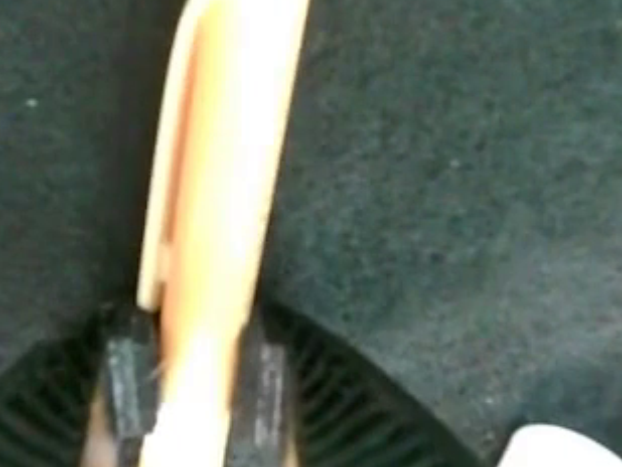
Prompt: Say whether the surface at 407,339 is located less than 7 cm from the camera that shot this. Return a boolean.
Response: False

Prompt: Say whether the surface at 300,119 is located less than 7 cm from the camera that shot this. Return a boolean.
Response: False

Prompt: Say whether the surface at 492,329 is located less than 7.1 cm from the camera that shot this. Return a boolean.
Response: False

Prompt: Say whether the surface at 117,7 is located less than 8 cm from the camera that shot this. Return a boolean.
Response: False

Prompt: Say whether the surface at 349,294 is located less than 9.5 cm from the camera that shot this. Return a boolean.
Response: False

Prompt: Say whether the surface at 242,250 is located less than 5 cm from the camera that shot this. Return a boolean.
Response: False

